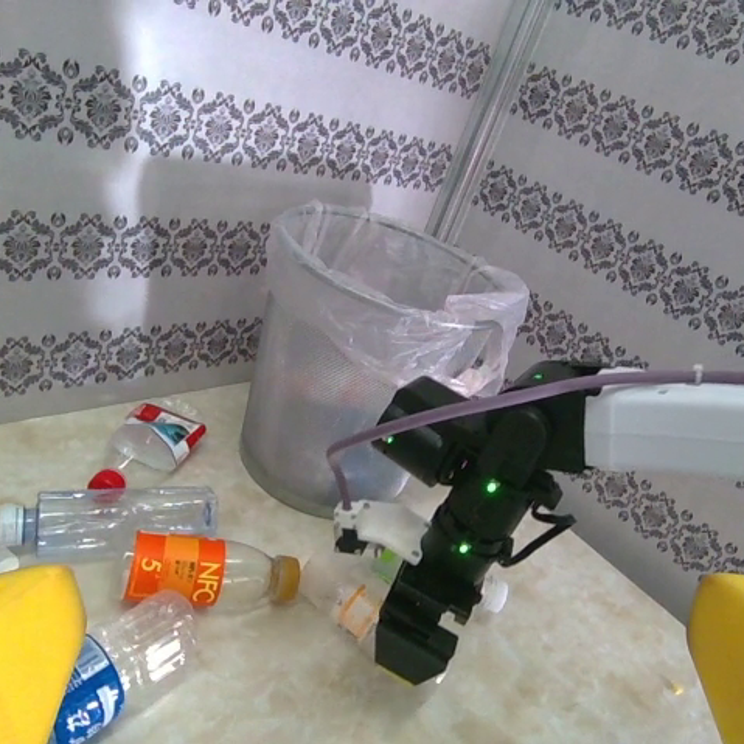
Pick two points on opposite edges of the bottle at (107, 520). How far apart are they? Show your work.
Real span ~ 5.9 cm
Edges: (106, 491), (109, 557)
Span in pixels = sqrt((109 - 106)**2 + (557 - 491)**2) = 66 px
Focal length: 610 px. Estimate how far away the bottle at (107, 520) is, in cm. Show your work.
Depth = focal length * real span / span in pixels = 610 * 5.9 / 66 = 54.5 cm
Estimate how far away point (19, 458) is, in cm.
61.3
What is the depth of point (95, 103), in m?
0.536
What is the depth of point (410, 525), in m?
0.482
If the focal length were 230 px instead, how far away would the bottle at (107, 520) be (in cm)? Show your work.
Depth = focal length * real span / span in pixels = 230 * 5.9 / 66 = 20.6 cm
